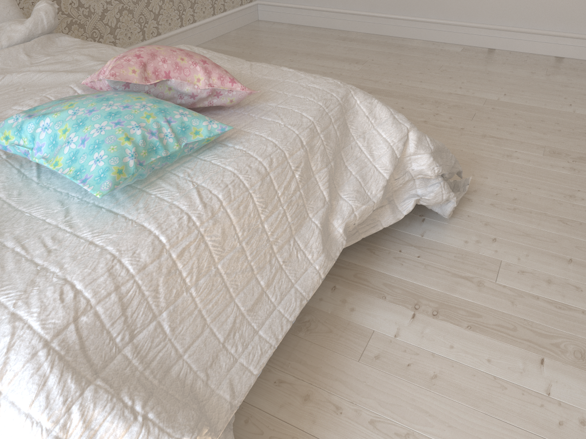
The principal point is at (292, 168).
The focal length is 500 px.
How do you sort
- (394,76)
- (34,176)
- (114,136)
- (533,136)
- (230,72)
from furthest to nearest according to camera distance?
(394,76) → (533,136) → (230,72) → (34,176) → (114,136)

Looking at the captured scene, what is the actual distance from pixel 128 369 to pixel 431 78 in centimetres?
259

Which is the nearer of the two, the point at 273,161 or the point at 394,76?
the point at 273,161

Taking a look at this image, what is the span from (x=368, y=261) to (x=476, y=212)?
0.49m

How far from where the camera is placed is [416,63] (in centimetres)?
322

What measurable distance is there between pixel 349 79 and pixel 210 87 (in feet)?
6.08

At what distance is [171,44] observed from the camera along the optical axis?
338cm

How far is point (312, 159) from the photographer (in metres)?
1.28

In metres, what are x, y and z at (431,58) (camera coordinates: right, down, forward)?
(0.91, -0.72, 3.30)

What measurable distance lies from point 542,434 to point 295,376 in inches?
21.6

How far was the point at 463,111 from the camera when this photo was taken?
2560 mm

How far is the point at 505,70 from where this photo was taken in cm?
308

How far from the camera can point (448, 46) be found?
11.6ft

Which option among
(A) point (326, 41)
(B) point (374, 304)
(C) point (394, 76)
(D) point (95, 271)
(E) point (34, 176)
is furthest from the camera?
(A) point (326, 41)

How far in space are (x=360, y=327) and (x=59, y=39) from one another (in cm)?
156

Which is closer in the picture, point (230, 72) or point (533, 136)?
point (230, 72)

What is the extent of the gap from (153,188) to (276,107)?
18.2 inches

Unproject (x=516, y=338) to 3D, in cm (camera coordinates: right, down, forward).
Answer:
(58, 44, 130)

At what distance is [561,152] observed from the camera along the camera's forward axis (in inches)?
85.2

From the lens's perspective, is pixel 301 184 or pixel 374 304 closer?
pixel 301 184

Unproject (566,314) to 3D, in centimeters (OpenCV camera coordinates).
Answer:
(74, 40, 137)

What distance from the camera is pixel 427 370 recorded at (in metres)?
1.22

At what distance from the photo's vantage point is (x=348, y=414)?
1125 mm
